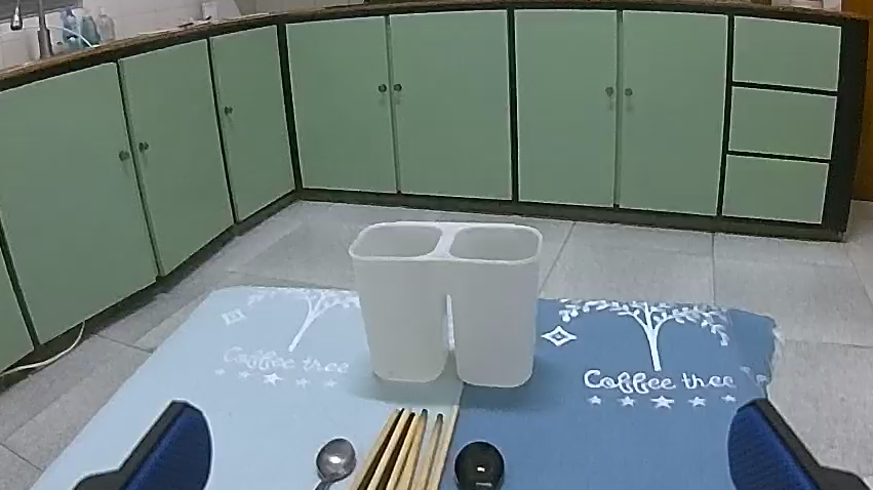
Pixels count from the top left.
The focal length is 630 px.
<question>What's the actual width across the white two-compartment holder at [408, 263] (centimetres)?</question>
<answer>14.1 centimetres</answer>
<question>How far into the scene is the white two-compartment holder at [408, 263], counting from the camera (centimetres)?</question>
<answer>48.1 centimetres</answer>
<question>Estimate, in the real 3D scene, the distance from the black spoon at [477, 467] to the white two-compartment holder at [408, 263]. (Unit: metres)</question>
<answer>0.162 metres</answer>
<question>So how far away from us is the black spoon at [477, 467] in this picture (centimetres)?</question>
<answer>41.7 centimetres</answer>
